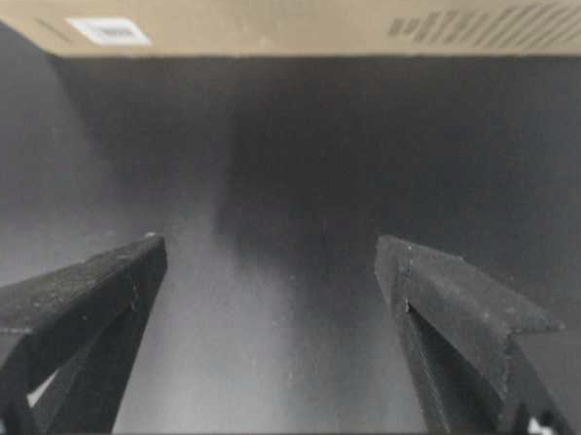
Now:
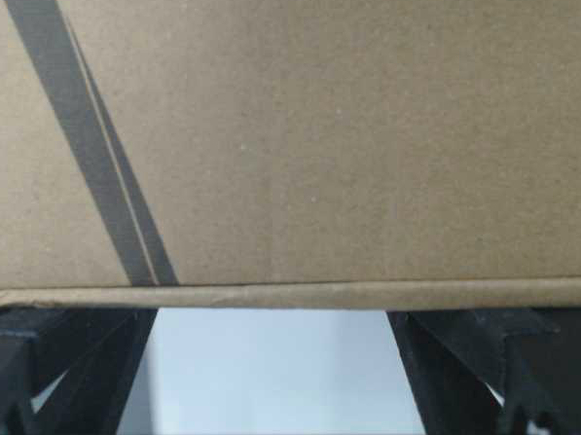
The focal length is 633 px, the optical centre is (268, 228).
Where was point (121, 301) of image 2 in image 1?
moved
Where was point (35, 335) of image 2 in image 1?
on the gripper
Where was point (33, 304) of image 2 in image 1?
moved
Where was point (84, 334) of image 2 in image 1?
on the gripper
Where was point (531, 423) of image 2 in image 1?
on the gripper
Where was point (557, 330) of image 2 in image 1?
on the gripper
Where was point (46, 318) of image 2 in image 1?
on the gripper
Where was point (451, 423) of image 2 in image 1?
on the gripper
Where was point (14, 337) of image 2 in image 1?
on the gripper
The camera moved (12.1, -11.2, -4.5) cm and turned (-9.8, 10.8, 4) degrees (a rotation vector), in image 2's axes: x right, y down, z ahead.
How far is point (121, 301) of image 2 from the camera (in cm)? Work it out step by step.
In image 1: it moved, so can't triangulate
Estimated depth ≈ 9.4 cm
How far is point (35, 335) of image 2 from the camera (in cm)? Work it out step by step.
In image 1: it moves with the camera, so can't triangulate
Estimated depth ≈ 8.8 cm
